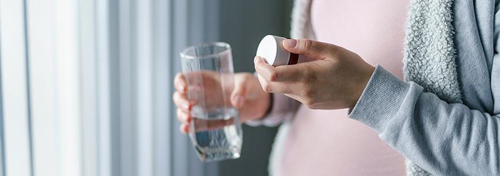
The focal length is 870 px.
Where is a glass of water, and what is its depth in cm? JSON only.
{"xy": [212, 101], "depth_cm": 116.7}
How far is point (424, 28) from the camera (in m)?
1.000
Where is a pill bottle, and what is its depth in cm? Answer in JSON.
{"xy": [277, 52], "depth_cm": 92.5}
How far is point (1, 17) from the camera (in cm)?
119.4
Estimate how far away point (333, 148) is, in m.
1.108
